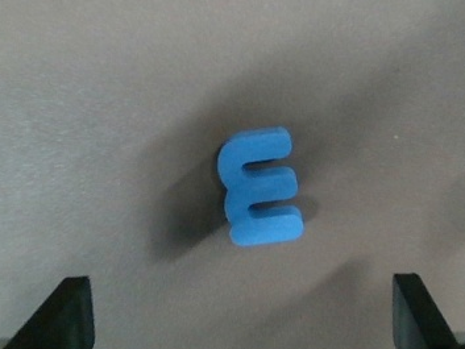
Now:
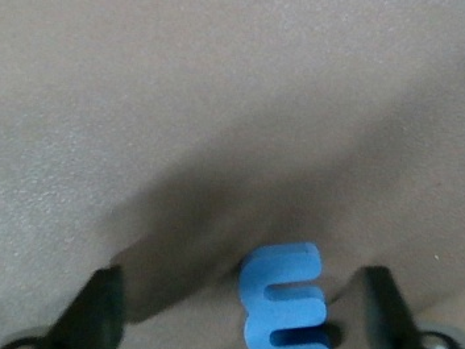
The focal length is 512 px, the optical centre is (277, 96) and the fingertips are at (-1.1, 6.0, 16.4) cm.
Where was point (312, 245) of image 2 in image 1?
[283, 129]
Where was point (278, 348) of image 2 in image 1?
[255, 219]
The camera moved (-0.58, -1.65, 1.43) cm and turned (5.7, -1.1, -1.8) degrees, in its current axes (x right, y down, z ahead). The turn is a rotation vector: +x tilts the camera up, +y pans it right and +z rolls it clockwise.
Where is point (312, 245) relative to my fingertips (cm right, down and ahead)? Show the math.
Same point in image 1: (283, 129)
Lens distortion: small
Without the rotation = (283, 129) rotated by (-5.7, 1.1, 1.8) degrees = (291, 181)
Disparity in y = 181 - 245 = -64 px
Pixels from centre = 181 - 96 = 85 px
Depth = (focal length × move down - pixels from centre × move ahead) / disparity = (512 × (-1.65) - 85 × 1.43) / (-64) = (-844.8 - 121.55) / (-64) = -966.35 / (-64) = 15.1 cm
Right of the camera = (x - centre x) × depth / focal length = (312 - 277) × 15.1 / 512 = 1.0 cm
Down from the camera = (y - centre y) × depth / focal length = (245 - 96) × 15.1 / 512 = 4.4 cm
Offset = (right, down, depth) - fingertips = (1.0, 4.4, 15.1) - (-1.1, 6.0, 16.4) = (2.1, -1.6, -1.3) cm
Would the fingertips close on that exact spot? maybe
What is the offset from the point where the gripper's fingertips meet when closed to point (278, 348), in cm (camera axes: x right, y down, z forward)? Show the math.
Same point in image 1: (255, 219)
Lens distortion: small
Without the rotation = (255, 219) rotated by (-5.7, 1.1, 1.8) degrees = (260, 274)
Disparity in y = 274 - 348 = -74 px
Pixels from centre = 274 - 96 = 178 px
Depth = (focal length × move down - pixels from centre × move ahead) / disparity = (512 × (-1.65) - 178 × 1.43) / (-74) = (-844.8 - 254.54) / (-74) = -1099.34 / (-74) = 14.9 cm
Right of the camera = (x - centre x) × depth / focal length = (278 - 277) × 14.9 / 512 = 0.0 cm
Down from the camera = (y - centre y) × depth / focal length = (348 - 96) × 14.9 / 512 = 7.3 cm
Offset = (right, down, depth) - fingertips = (0.0, 7.3, 14.9) - (-1.1, 6.0, 16.4) = (1.1, 1.3, -1.5) cm
Would the fingertips close on that exact spot? maybe
